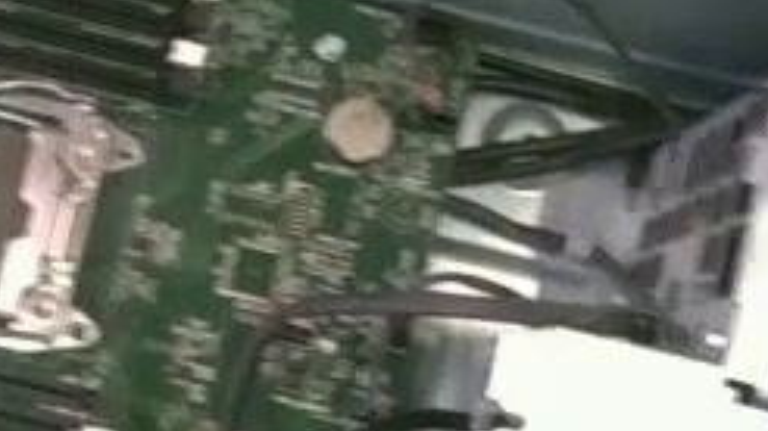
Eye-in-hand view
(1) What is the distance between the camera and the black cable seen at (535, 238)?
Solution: 38.8 cm.
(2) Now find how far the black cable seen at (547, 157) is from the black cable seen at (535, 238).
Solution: 2.6 cm.
